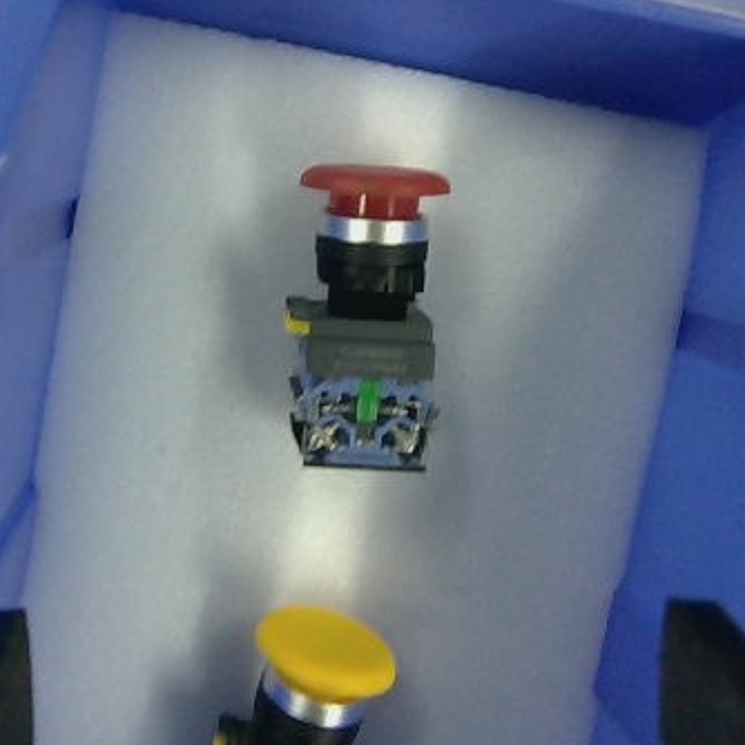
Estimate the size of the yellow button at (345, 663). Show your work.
Physical span ≈ 3.8 cm
Endpoints: (260, 627), (393, 684)
Span in pixels = √((393 − 260)² + (684 − 627)²) = 145 px
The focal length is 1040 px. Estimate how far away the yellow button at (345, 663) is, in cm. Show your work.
Depth = focal length × physical span ÷ span in pixels = 1040 × 3.8 ÷ 145 = 27.3 cm
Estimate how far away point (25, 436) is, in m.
0.27
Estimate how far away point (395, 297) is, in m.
0.27
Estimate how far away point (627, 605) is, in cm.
29.9
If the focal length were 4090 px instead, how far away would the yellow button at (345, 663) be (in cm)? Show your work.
Depth = focal length × physical span ÷ span in pixels = 4090 × 3.8 ÷ 145 = 107.2 cm
